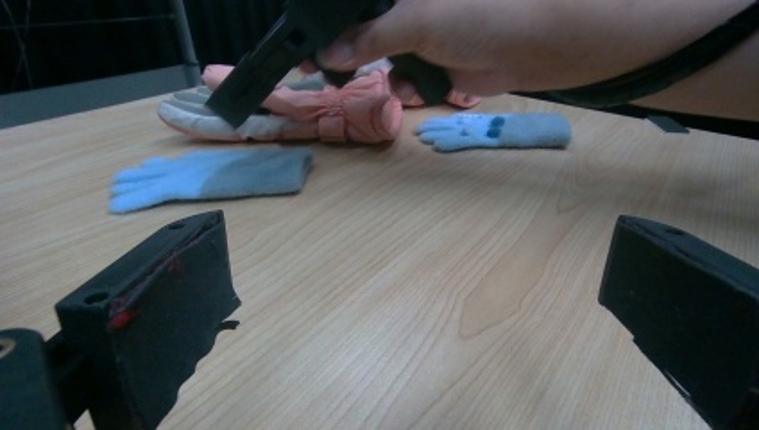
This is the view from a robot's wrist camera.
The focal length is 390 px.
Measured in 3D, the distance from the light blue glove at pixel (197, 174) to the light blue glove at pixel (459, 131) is 21.9 centimetres.
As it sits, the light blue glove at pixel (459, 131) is 1.6 centimetres tall.
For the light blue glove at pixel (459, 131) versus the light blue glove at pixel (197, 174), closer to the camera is the light blue glove at pixel (197, 174).
